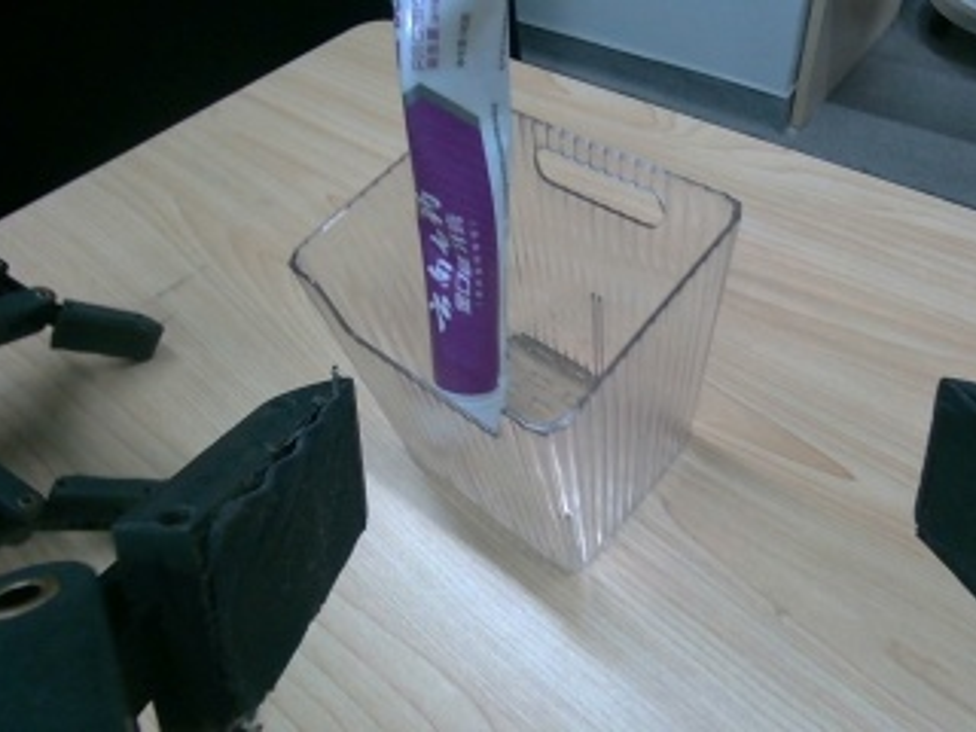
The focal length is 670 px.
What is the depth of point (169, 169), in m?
0.426
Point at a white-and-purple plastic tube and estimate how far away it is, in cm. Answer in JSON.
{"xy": [452, 32], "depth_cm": 19.3}
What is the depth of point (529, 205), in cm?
25.2
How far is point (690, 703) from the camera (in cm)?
21.4
